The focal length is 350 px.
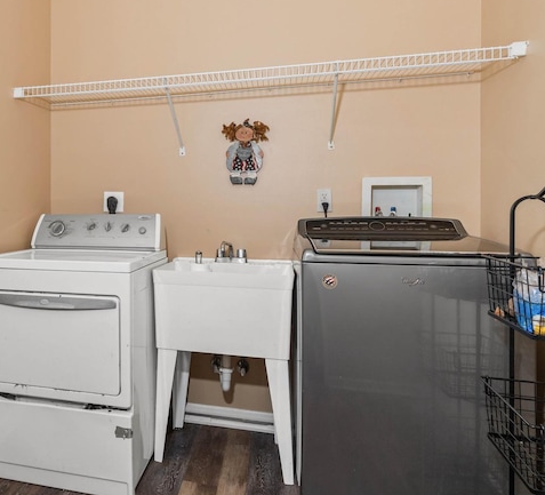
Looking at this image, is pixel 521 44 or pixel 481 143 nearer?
pixel 521 44

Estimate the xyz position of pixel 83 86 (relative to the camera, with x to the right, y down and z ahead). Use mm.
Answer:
(-1076, -924, 1947)

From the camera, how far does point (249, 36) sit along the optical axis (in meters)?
1.78

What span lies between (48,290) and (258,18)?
64.5 inches

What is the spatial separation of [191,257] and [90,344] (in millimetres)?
672

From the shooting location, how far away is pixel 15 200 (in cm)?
179

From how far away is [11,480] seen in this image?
5.16 ft

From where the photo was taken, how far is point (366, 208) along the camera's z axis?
177cm

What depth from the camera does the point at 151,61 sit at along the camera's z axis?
6.17 ft

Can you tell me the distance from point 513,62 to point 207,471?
86.4 inches

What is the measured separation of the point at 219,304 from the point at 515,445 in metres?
1.09

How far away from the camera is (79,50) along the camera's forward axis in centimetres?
196

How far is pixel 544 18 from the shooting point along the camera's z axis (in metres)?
1.17

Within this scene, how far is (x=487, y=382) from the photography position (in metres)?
1.16

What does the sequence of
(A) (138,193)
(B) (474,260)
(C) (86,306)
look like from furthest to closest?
(A) (138,193) > (C) (86,306) > (B) (474,260)

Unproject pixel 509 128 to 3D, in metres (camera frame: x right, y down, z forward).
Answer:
(0.98, -0.49, 1.42)

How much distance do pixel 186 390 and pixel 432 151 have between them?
70.6 inches

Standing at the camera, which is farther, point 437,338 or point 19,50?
point 19,50

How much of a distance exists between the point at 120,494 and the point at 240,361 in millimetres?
720

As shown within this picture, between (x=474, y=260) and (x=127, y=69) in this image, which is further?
(x=127, y=69)

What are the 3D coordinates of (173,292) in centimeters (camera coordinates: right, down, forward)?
(-42, 18, 152)

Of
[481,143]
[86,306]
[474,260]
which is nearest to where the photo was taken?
[474,260]

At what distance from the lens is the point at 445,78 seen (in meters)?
1.66
